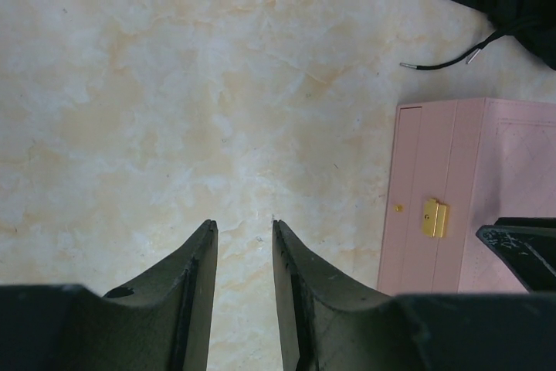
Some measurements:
The forward distance from the fingertips along the gripper's pointing direction to the pink hinged box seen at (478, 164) is 11.9 cm.
The left/right displacement of the pink hinged box relative to the tool tip is 20.4 cm to the right.
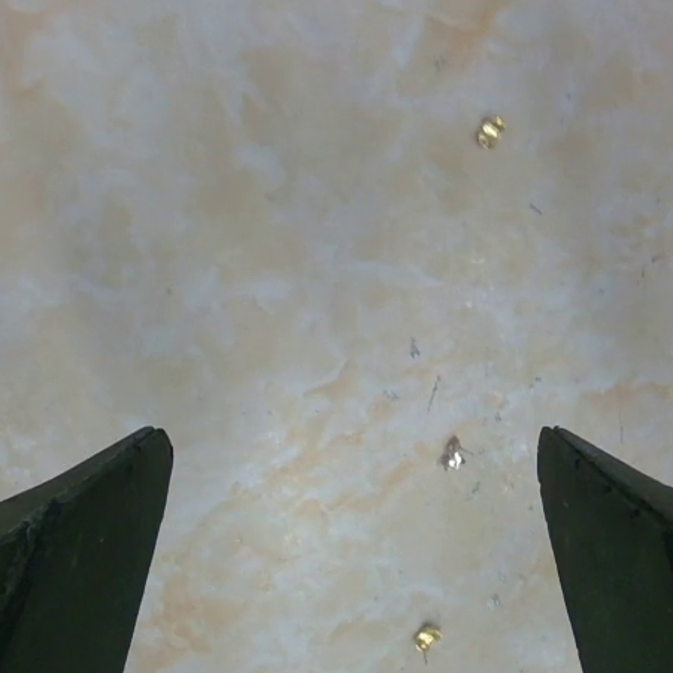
The forward distance from the fingertips along the gripper's pointing direction to the gold stud seen at (491, 130) is 20.0 cm.
The left/right displacement of the gold stud seen at (491, 130) relative to the tool tip is 6.7 cm to the right.
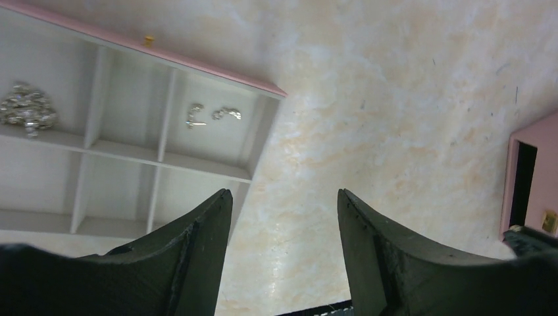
The forward distance from the fingertips along the gripper's pointing direction to the jewelry seen at (25, 110) is 7.1 cm.
The left/right displacement of the jewelry seen at (25, 110) relative to the tool tip is 18.1 cm to the left.
